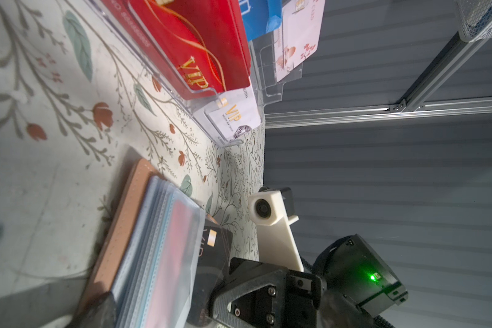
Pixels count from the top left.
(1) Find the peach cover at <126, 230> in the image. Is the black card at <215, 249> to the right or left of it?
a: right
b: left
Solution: a
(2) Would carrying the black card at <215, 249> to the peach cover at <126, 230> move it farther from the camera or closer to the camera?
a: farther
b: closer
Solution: b
